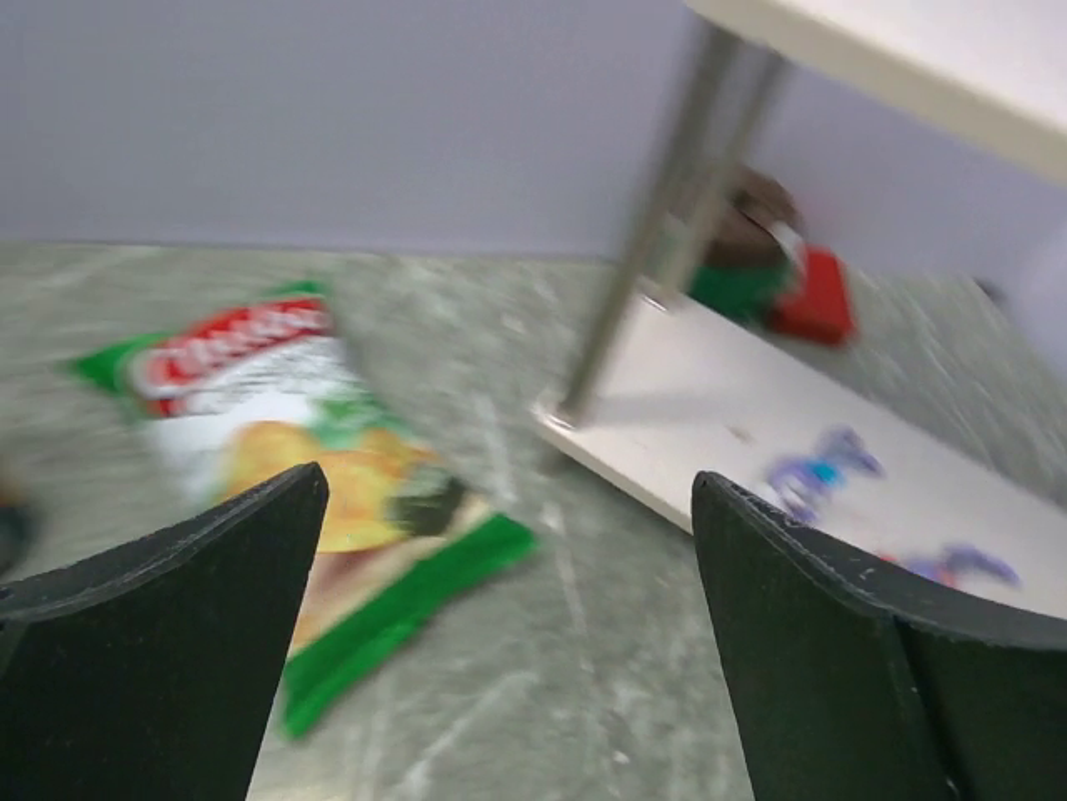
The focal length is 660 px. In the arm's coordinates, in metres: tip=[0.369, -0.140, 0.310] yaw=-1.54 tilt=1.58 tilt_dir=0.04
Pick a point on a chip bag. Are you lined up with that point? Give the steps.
Chip bag: pixel (242, 396)
Spot straight below the gripper: (412, 759)
Gap right in the picture ≈ -0.131 m
Gap up in the picture ≈ 0.169 m
Picture right, in the arm's axes = (cos(yaw), sin(yaw)) = (cos(-1.54), sin(-1.54)) = (0.031, -1.000)
Picture up, in the arm's axes = (-sin(yaw), cos(yaw)) = (1.000, 0.031)
Move = gap right × picture right + gap up × picture up = -0.131 × (0.031, -1.000) + 0.169 × (1.000, 0.031) = (0.165, 0.136) m
New position = tip + move = (0.369, -0.140) + (0.165, 0.136) = (0.534, -0.004) m
Distance to move = √(0.165² + 0.136²) = 0.214 m
Lined up (within 0.02 m)? 0.214 ≥ 0.02, so no
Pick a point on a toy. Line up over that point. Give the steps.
Toy: pixel (802, 483)
Spot straight below the gripper: (412, 759)
Gap right in the picture ≈ 0.213 m
Gap up in the picture ≈ 0.142 m
Picture right, in the arm's axes = (cos(yaw), sin(yaw)) = (cos(-1.54), sin(-1.54)) = (0.031, -1.000)
Picture up, in the arm's axes = (-sin(yaw), cos(yaw)) = (1.000, 0.031)
Move = gap right × picture right + gap up × picture up = 0.213 × (0.031, -1.000) + 0.142 × (1.000, 0.031) = (0.149, -0.209) m
New position = tip + move = (0.369, -0.140) + (0.149, -0.209) = (0.518, -0.349) m
Distance to move = √(0.149² + (-0.209)²) = 0.257 m
Lined up already (within 0.02 m)? 0.257 ≥ 0.02, so no
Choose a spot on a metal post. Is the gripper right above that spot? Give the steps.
Metal post: pixel (721, 45)
Spot straight below the gripper: (412, 759)
Gap right in the picture ≈ 0.071 m
Gap up in the picture ≈ 0.191 m
Picture right, in the arm's axes = (cos(yaw), sin(yaw)) = (cos(-1.54), sin(-1.54)) = (0.031, -1.000)
Picture up, in the arm's axes = (-sin(yaw), cos(yaw)) = (1.000, 0.031)
Move = gap right × picture right + gap up × picture up = 0.071 × (0.031, -1.000) + 0.191 × (1.000, 0.031) = (0.193, -0.065) m
New position = tip + move = (0.369, -0.140) + (0.193, -0.065) = (0.562, -0.205) m
Distance to move = √(0.193² + (-0.065)²) = 0.204 m
Lined up (within 0.02 m)? 0.204 ≥ 0.02, so no
